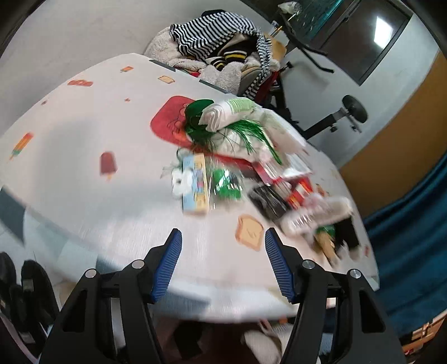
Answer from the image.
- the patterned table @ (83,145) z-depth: 16.8 cm
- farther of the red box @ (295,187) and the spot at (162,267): the red box @ (295,187)
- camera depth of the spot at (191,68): 63.8 cm
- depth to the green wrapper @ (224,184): 21.4 cm
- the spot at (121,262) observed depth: 13.0 cm
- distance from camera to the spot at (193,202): 20.7 cm
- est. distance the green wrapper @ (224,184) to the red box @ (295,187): 15.9 cm
